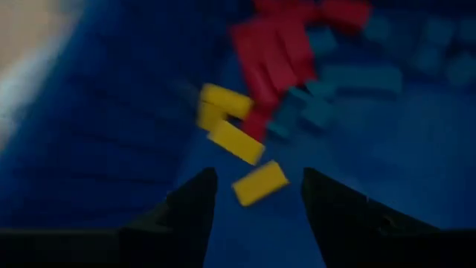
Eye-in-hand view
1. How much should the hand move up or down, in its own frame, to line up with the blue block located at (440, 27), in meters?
0.079 m up
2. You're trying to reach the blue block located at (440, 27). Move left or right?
right
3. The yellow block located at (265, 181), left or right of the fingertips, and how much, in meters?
0.020 m to the right
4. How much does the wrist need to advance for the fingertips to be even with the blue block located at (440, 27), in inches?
8.1 in
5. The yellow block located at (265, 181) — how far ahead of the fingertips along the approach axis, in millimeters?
158 mm
